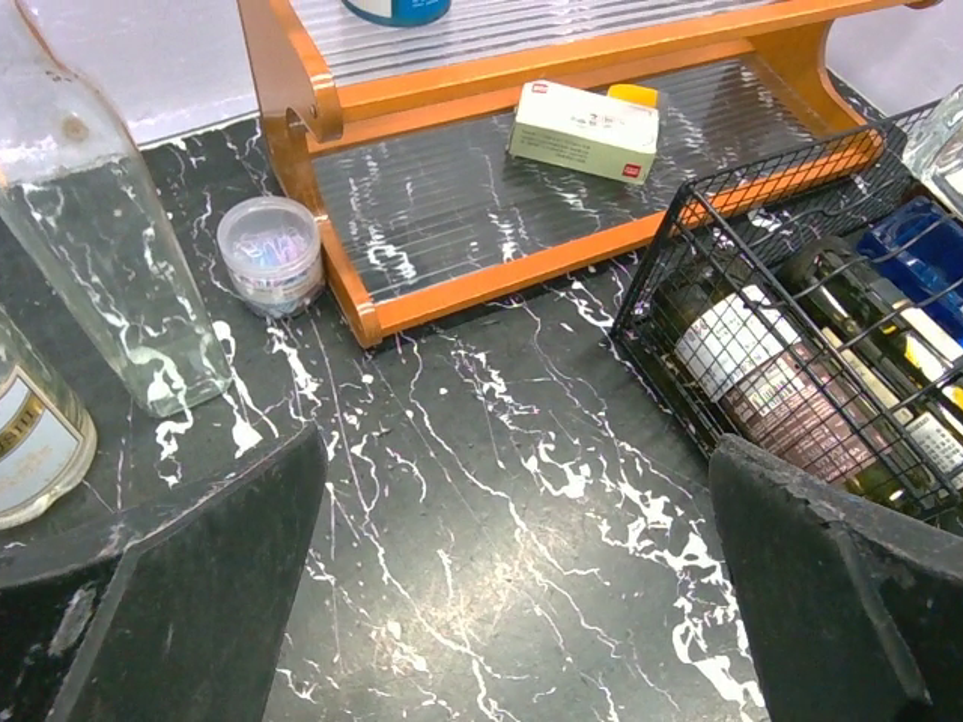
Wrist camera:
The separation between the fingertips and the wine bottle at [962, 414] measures 35.8cm.
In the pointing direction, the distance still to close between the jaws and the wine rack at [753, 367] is 16.3cm.
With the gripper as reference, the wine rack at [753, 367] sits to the right.
